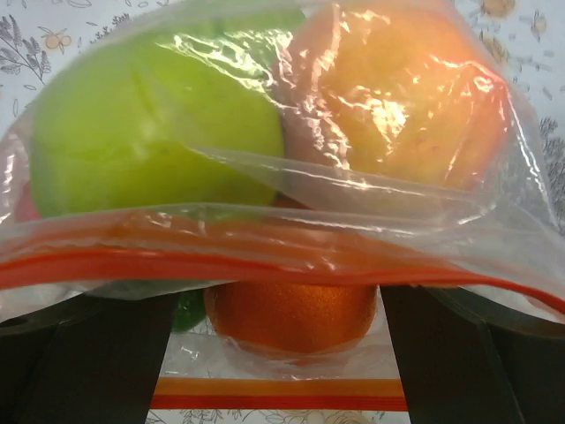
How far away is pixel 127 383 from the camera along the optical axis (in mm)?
98

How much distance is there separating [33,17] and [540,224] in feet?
1.258

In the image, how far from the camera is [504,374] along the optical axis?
0.212 ft

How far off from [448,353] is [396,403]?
138mm

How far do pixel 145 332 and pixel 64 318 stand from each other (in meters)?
0.036

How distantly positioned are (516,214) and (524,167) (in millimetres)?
32

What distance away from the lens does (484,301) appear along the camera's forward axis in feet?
0.299

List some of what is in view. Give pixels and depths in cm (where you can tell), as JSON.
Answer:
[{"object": "orange-red zip strip", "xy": [177, 265]}, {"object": "lime-green apple", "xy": [150, 132]}, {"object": "glossy orange ball", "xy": [291, 316], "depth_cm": 12.7}]

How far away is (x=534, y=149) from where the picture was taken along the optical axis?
21.3 centimetres

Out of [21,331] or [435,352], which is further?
[435,352]

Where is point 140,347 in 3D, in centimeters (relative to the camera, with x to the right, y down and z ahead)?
(-4.4, 4.1, 10.6)

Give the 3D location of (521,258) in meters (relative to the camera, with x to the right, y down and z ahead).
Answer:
(0.132, 0.024, 0.190)

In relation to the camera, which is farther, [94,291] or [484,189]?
[484,189]

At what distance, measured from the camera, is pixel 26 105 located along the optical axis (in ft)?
0.837

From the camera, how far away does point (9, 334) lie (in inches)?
2.40

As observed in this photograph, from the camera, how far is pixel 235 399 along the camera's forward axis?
207 millimetres

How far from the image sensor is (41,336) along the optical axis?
0.064 meters

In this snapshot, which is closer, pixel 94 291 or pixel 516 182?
pixel 94 291
